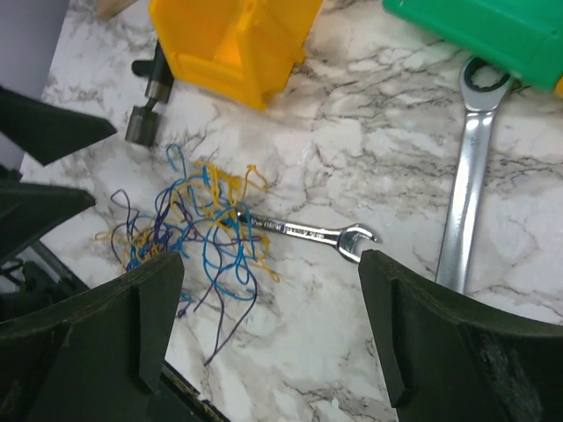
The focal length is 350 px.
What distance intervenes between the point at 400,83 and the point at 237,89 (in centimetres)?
13.0

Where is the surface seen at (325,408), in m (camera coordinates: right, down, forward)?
(0.031, 0.146, 0.255)

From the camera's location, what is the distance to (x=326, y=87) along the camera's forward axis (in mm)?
284

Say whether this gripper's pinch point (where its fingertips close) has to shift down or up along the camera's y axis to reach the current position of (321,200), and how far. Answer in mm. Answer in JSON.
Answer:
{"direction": "up", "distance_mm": 30}

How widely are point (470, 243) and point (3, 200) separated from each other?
0.281 metres

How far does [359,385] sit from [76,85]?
53.9 cm

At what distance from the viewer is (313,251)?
274mm

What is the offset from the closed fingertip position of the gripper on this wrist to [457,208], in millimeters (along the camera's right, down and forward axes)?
(117, -22, 69)

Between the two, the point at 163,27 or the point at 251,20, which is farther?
the point at 163,27

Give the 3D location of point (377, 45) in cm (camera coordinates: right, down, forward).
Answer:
(7.3, -12.9, 26.4)

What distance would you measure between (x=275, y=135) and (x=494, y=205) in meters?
0.178

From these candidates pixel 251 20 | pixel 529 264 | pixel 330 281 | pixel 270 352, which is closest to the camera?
pixel 529 264

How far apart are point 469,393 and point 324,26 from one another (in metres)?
0.298

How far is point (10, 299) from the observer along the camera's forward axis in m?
0.416

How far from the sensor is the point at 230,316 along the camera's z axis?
310 mm

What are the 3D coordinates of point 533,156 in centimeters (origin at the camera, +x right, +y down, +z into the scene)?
(15.0, -3.4, 20.5)

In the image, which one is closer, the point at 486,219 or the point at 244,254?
the point at 486,219

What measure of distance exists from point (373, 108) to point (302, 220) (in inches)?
4.03

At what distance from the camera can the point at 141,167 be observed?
400 millimetres

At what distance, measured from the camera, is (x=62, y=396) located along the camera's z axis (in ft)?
0.225

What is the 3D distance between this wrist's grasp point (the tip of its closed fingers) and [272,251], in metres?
0.146

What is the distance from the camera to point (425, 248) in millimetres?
231

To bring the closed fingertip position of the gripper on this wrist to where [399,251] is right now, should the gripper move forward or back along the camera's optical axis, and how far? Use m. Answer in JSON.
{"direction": "forward", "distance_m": 0.090}

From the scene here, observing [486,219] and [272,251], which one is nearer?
[486,219]

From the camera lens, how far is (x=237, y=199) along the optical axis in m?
0.319

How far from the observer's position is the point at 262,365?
0.941 feet

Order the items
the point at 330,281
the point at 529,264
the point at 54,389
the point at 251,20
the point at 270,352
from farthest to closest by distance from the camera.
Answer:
the point at 270,352 > the point at 330,281 > the point at 251,20 > the point at 529,264 > the point at 54,389
